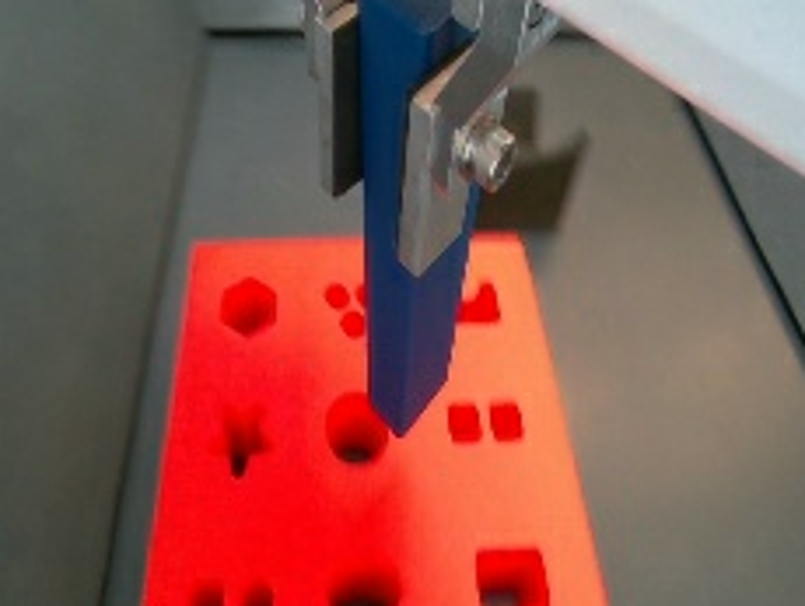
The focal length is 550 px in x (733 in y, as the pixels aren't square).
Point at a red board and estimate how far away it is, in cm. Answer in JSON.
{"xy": [320, 576], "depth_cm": 27.5}
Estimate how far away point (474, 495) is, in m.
0.298
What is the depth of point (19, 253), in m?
0.334
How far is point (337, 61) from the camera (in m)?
0.124
